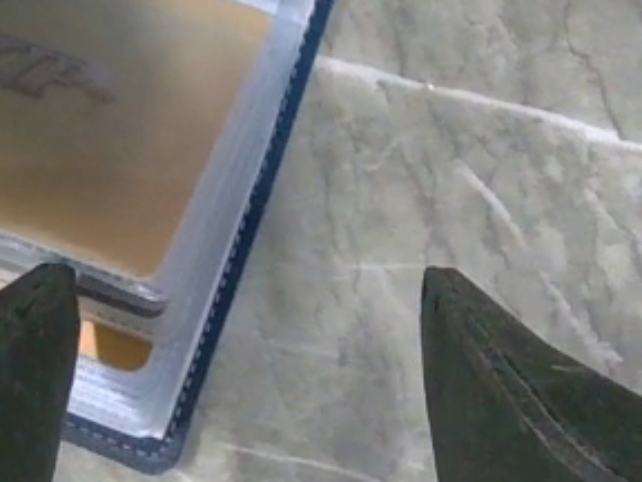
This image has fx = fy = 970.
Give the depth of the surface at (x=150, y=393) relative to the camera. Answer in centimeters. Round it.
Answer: 18
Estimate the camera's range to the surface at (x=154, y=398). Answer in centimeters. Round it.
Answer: 18
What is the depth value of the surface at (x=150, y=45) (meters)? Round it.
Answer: 0.17
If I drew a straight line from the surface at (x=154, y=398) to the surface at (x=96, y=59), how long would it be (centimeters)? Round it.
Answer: 6
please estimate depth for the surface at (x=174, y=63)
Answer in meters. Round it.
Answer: 0.17
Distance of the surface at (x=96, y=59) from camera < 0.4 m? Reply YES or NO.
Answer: YES
